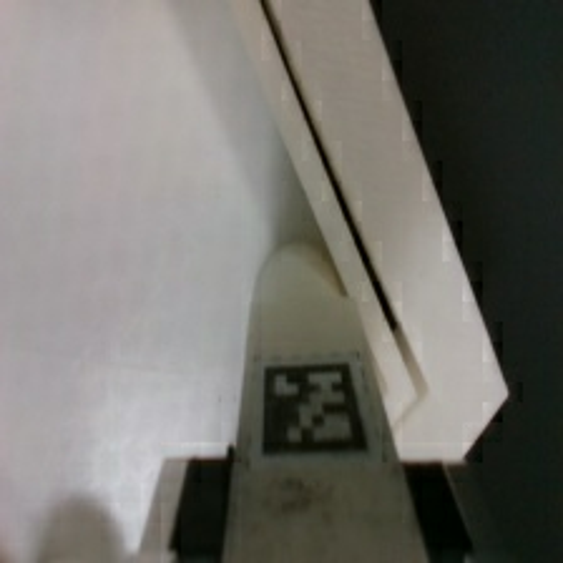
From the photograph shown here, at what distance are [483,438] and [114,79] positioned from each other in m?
0.158

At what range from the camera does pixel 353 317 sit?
0.327 feet

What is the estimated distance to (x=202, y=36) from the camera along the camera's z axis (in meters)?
0.124

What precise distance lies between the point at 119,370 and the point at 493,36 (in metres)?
0.145

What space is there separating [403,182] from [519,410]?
0.306 feet

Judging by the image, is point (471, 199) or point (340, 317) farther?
point (471, 199)

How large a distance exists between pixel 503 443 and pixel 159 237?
0.475ft

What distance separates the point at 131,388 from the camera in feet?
0.471

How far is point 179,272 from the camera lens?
137mm

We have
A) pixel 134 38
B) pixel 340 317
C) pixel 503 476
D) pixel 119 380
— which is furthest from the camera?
pixel 503 476

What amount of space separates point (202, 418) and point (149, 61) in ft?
0.237

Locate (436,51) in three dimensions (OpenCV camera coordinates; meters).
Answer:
(0.050, -0.043, 0.134)

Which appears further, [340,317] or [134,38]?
[134,38]

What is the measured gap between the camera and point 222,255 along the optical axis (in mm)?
137

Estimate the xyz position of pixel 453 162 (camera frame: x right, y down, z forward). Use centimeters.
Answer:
(6.0, -2.3, 14.1)

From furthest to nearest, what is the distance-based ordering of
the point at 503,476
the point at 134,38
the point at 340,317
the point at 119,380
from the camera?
the point at 503,476 > the point at 119,380 > the point at 134,38 > the point at 340,317

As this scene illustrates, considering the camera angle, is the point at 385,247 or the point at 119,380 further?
the point at 119,380

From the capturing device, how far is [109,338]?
0.458 ft

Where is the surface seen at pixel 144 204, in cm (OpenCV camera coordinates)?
(-4.7, -1.4, 13.2)

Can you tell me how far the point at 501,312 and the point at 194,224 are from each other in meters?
0.117

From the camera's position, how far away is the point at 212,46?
0.125m

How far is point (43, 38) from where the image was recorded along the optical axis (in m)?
0.120

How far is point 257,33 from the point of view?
102mm
